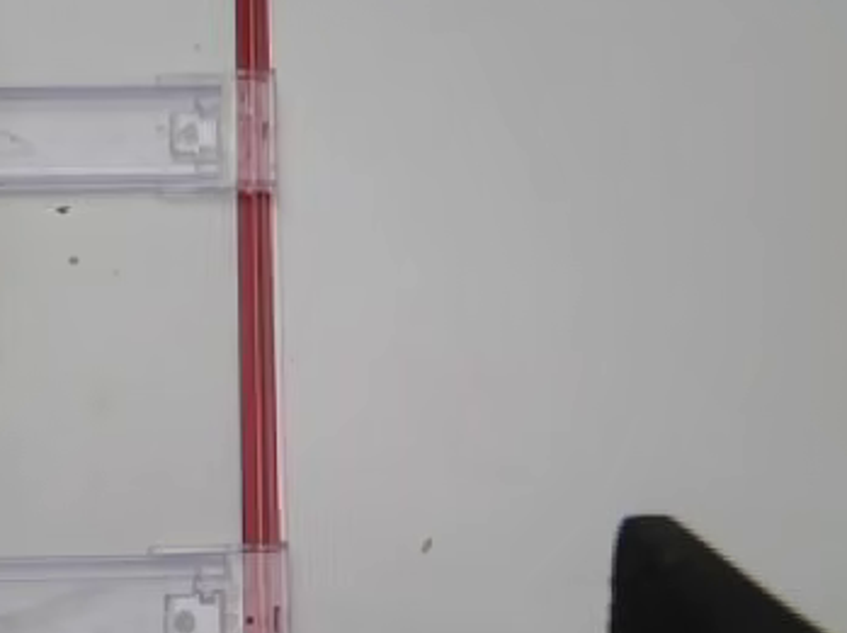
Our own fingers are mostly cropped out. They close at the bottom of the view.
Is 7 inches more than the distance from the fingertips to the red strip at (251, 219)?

no

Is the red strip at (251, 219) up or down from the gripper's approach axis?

down

